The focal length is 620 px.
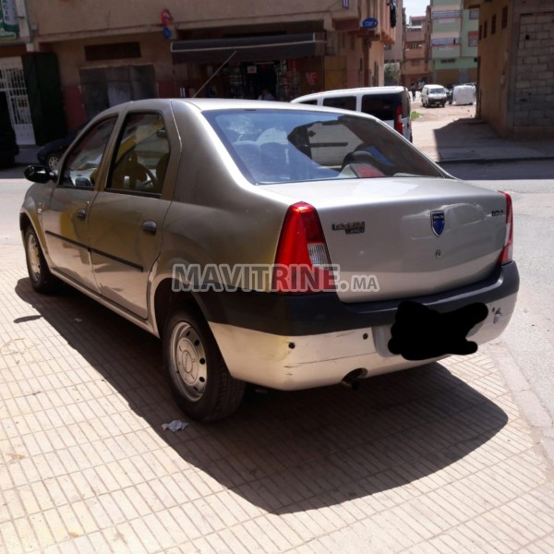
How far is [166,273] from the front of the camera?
334 cm

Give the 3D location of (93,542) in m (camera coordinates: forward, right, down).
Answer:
(2.56, -0.75, 1.09)

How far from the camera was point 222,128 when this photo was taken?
338 centimetres

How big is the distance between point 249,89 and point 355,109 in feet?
31.5

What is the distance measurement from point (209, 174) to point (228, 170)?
0.13 meters

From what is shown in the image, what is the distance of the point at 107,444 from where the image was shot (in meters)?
3.30

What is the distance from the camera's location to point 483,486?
2.93 metres

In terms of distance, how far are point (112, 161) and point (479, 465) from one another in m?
2.90

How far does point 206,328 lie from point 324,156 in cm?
123

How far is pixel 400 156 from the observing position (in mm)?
3889

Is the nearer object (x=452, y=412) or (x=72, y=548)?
(x=72, y=548)

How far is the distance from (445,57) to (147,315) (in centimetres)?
8014

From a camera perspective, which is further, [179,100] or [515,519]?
[179,100]

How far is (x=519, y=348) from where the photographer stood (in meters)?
4.53

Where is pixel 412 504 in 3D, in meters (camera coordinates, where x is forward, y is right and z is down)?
(2.79, 0.61, 1.02)

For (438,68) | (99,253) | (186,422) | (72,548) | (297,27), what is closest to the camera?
(72,548)

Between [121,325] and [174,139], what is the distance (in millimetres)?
2017

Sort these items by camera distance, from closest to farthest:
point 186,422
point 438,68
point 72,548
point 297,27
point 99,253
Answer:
point 72,548
point 186,422
point 99,253
point 297,27
point 438,68

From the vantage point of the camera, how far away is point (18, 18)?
69.9 feet

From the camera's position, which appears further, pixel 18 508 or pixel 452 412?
pixel 452 412

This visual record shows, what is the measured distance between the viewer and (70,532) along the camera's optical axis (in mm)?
2621

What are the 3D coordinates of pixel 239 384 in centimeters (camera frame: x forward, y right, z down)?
(324, -19, 56)

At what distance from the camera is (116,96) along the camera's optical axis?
2217 cm
